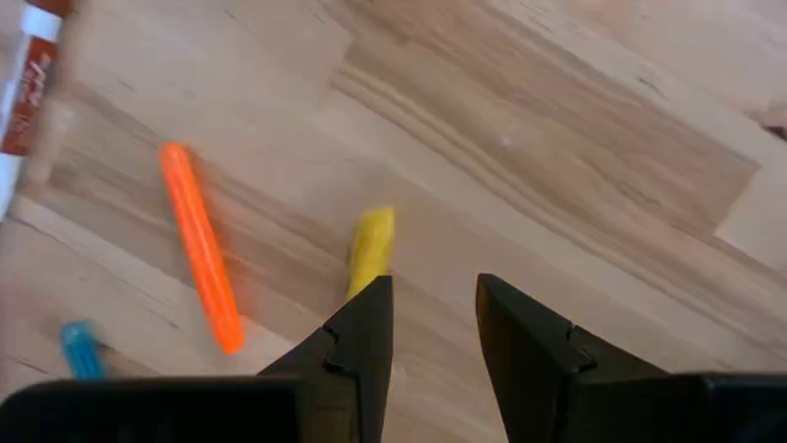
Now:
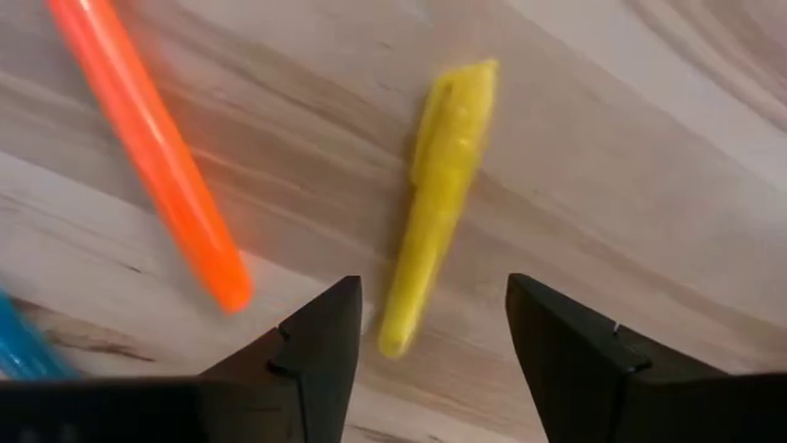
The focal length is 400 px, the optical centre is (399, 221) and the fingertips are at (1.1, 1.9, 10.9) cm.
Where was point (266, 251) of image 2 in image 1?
[256, 317]
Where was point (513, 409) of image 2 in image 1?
out of view
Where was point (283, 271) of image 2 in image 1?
[265, 330]
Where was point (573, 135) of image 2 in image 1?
[453, 251]
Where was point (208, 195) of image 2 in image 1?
[227, 280]
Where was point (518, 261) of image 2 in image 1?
[426, 335]
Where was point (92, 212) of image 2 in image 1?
[158, 286]
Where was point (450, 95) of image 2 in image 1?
[368, 224]
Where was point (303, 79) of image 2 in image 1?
[291, 215]
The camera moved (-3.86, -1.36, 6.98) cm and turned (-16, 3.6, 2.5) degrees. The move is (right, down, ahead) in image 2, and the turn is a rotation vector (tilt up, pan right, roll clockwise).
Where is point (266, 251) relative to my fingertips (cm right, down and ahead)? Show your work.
Match in image 1: (256, 317)
Lens distortion: small
With the camera's turn undone = (256, 317) rotated by (16, -3.6, -2.5) degrees = (233, 211)
Shift in y = 211 - 251 = -40 px
Pixels from centre = 211 - 221 = -10 px
Depth = (focal length * move down - pixels from centre * move ahead) / shift = (400 * (-1.36) - (-10) * 6.98) / (-40) = (-544 - (-69.8)) / (-40) = -474.2 / (-40) = 11.9 cm
Right of the camera = (x - centre x) * depth / focal length = (266 - 399) * 11.9 / 400 = -4.0 cm
Down from the camera = (y - centre y) * depth / focal length = (251 - 221) * 11.9 / 400 = 0.9 cm
From the fingertips = (right, down, depth) - fingertips = (-4.0, 0.9, 11.9) - (1.1, 1.9, 10.9) = (-5.1, -1.0, 1.0) cm
Between the fingers? maybe
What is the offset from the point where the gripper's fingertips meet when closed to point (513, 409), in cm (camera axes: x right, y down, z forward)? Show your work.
Match in image 1: out of view, so can't triangulate
Depth ~ 16.5 cm
Right of the camera = (x - centre x) * depth / focal length = (513 - 399) * 16.5 / 400 = 4.7 cm
Down from the camera = (y - centre y) * depth / focal length = (409 - 221) * 16.5 / 400 = 7.8 cm
From the fingertips = (right, down, depth) - fingertips = (4.7, 7.8, 16.5) - (1.1, 1.9, 10.9) = (3.6, 5.9, 5.6) cm
Between the fingers? no
